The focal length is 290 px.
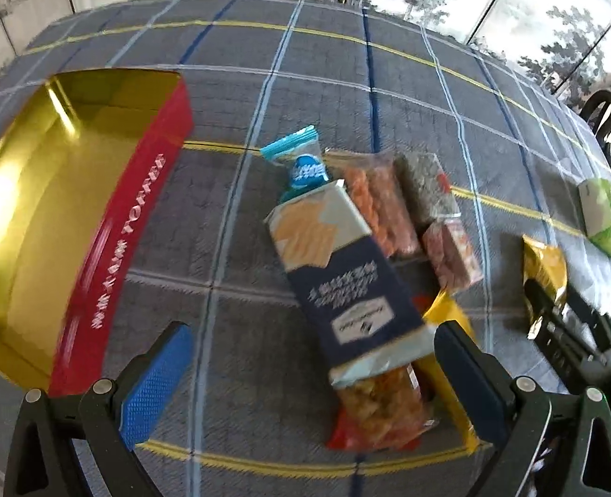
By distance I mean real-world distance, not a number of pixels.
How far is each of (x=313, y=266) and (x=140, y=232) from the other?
0.394 ft

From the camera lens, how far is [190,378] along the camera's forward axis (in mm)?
153

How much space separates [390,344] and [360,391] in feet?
0.11

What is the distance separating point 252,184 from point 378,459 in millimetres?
209

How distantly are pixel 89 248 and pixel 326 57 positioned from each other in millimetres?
297

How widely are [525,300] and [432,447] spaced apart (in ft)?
0.50

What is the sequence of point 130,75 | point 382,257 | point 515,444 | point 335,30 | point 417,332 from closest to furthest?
point 515,444
point 417,332
point 382,257
point 130,75
point 335,30

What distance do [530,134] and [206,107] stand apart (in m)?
0.42

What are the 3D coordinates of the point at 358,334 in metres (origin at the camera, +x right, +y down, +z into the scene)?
(0.025, 0.041, 0.133)

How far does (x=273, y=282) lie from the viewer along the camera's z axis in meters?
0.18

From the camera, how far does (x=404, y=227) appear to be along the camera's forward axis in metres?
0.19

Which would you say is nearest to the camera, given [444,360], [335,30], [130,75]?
[444,360]

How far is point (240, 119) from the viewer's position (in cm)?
22.4

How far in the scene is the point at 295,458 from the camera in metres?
0.14

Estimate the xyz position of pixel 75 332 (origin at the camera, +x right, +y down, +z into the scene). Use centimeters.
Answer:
(-12.2, 4.5, 11.2)

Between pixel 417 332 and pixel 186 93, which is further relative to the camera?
pixel 186 93

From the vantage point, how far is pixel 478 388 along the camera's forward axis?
6.7 cm

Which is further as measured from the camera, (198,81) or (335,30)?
(335,30)

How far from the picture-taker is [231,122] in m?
0.22

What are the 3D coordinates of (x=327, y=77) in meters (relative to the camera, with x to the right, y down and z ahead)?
(0.021, -0.174, 0.260)

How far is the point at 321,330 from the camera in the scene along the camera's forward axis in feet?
0.46

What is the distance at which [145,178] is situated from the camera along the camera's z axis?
16.3 centimetres

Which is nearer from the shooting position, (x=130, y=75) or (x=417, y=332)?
(x=417, y=332)
